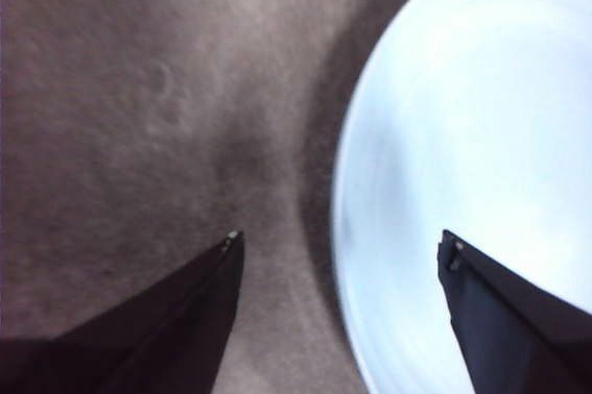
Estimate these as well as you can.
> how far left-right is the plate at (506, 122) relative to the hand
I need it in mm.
right: 65 millimeters
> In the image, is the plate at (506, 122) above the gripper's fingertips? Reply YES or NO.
YES
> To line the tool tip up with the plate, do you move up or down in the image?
up
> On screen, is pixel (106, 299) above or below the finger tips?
below
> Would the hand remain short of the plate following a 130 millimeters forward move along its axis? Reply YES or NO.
NO
